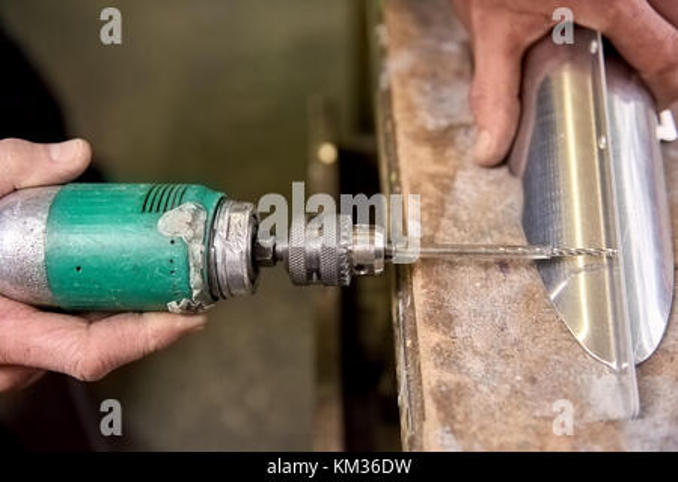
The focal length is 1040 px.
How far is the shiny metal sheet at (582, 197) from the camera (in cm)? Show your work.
Endpoints: (580, 26), (628, 413)
Real size ~ 18.7 cm
Size in pixels = sqrt((628 - 580)**2 + (413 - 26)**2) = 390 px
Depth = focal length * real size / size in pixels = 1040 * 18.7 / 390 = 49.9 cm
